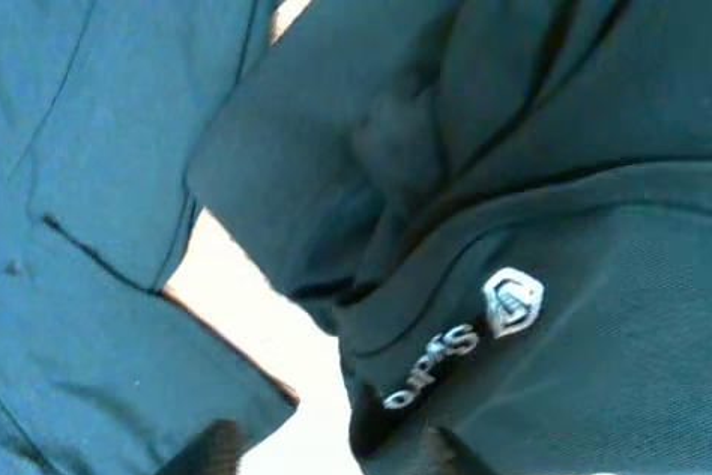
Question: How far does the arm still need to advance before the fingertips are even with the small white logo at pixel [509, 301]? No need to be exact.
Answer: The small white logo at pixel [509, 301]: 4cm.

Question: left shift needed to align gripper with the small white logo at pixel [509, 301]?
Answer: No.

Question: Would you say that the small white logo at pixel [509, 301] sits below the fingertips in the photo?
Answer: No.

